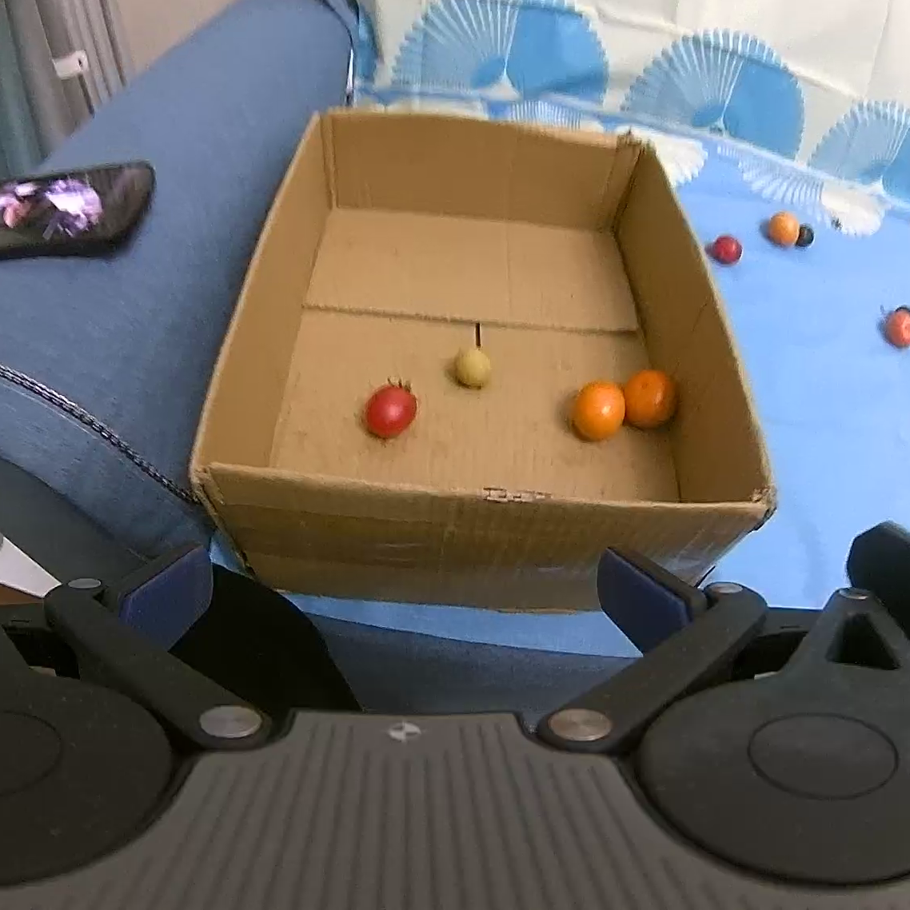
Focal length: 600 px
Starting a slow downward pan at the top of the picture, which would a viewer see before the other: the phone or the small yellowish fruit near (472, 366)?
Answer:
the phone
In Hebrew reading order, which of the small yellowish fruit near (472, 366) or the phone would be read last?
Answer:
the phone
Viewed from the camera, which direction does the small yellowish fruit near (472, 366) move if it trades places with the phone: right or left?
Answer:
left
